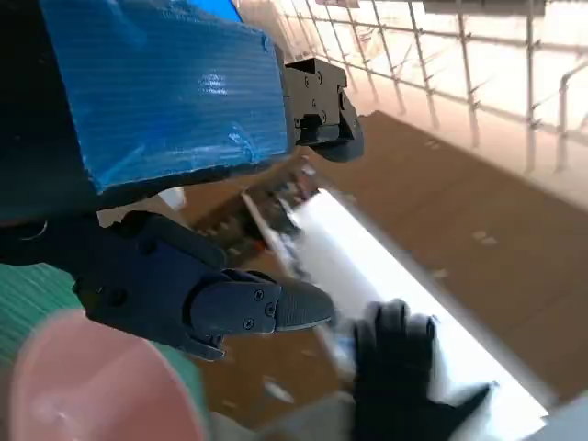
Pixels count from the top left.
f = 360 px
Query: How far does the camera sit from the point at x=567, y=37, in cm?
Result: 232.1 cm
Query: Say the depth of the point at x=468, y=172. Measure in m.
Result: 2.465 m
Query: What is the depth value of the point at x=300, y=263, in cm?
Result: 282.3 cm
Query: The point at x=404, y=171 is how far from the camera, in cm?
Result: 276.1 cm
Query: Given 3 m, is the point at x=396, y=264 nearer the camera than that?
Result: yep
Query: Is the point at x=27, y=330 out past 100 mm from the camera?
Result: yep
